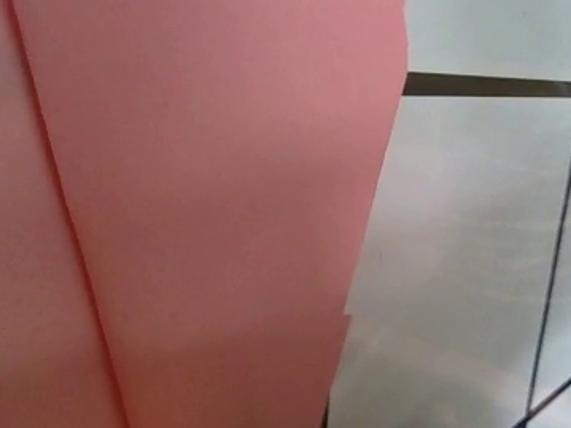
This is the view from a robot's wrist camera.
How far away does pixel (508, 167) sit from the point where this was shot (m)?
Approximately 0.141 m

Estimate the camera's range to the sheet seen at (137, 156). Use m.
Approximately 0.072 m

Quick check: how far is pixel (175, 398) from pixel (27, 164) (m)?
Approximately 0.035 m

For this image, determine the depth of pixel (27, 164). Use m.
Approximately 0.064 m

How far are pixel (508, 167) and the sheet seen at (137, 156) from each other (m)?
Approximately 0.097 m

